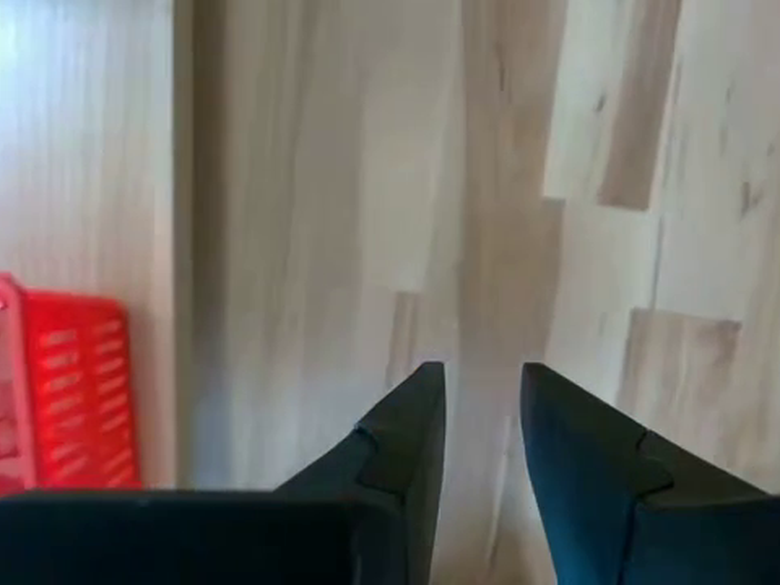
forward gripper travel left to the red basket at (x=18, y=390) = 3.7 centimetres
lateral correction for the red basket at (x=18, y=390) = left 13.5 centimetres
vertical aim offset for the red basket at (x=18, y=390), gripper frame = down 2.3 centimetres
